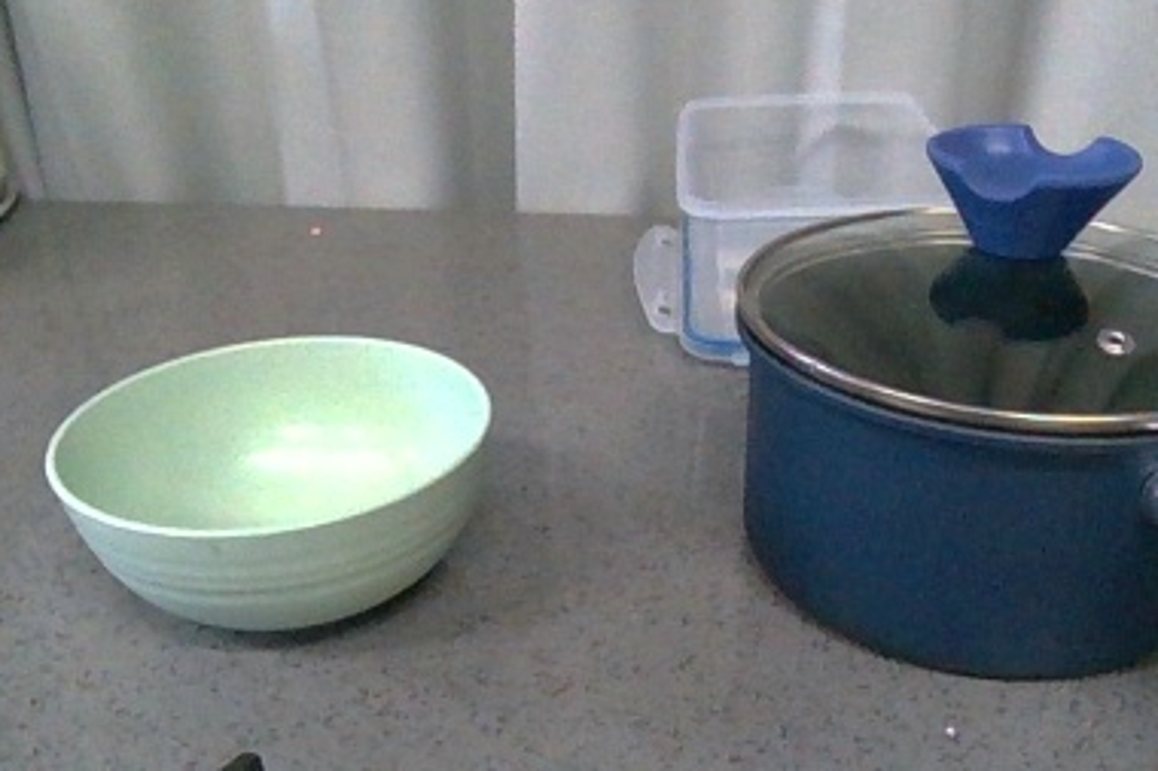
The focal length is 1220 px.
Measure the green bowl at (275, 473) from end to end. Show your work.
Actual span ~ 12.2 cm
Edge pixels: (50, 484), (479, 484)
Span in pixels = 479 - 50 = 429 px
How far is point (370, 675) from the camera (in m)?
0.355
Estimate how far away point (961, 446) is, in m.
0.310
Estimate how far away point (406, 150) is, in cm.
73.2
